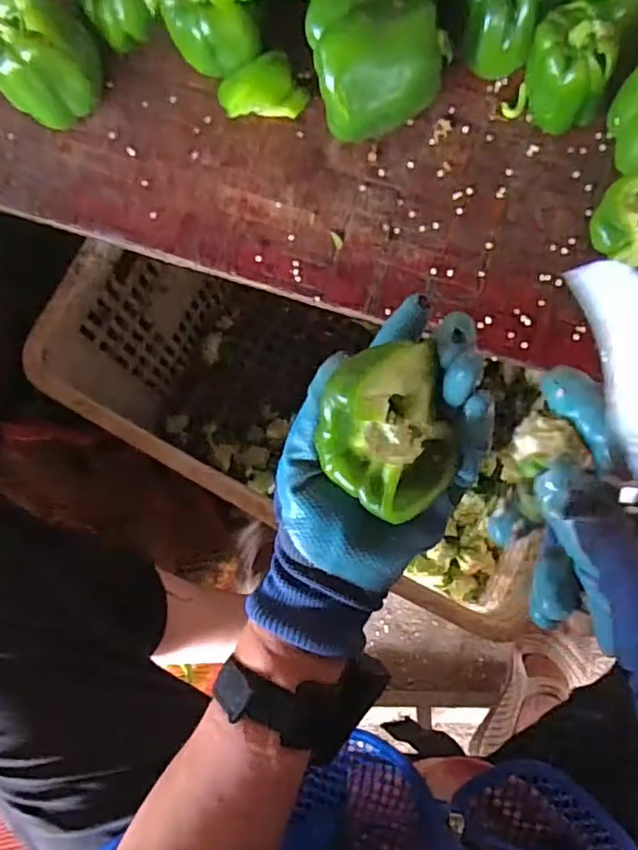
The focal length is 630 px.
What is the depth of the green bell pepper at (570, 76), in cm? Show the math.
Opposite edges: (588, 1), (550, 135)
True span ≈ 10.0 cm
Span in pixels = √((588 − 550)² + (135 − 1)²) = 139 px
Distance from the camera = focal length × true span ÷ span in pixels = 630 × 10.0 ÷ 139 = 45.3 cm
